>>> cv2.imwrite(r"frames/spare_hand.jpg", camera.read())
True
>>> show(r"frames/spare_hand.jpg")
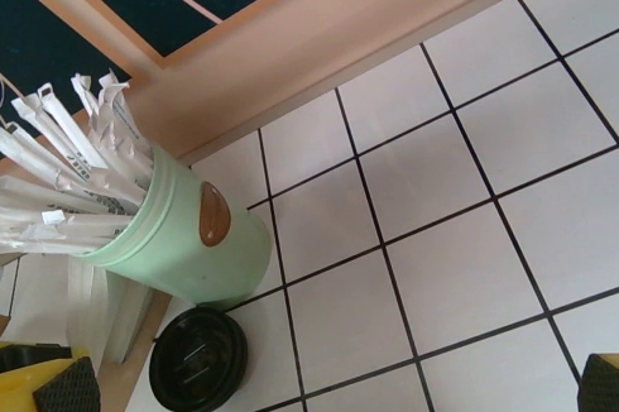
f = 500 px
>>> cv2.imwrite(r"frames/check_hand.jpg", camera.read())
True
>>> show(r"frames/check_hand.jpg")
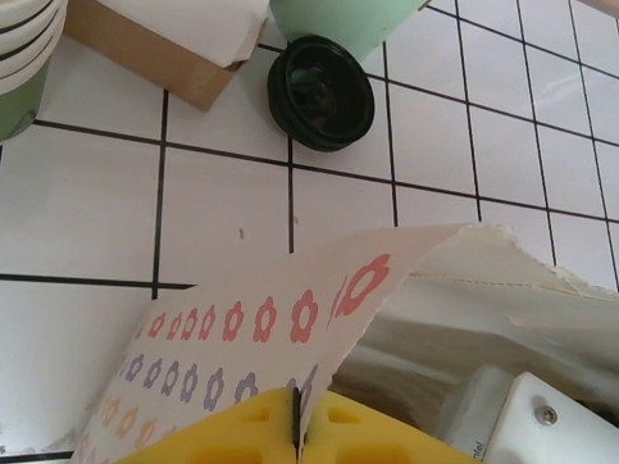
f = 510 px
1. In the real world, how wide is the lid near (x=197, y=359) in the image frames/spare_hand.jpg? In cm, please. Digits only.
9.5
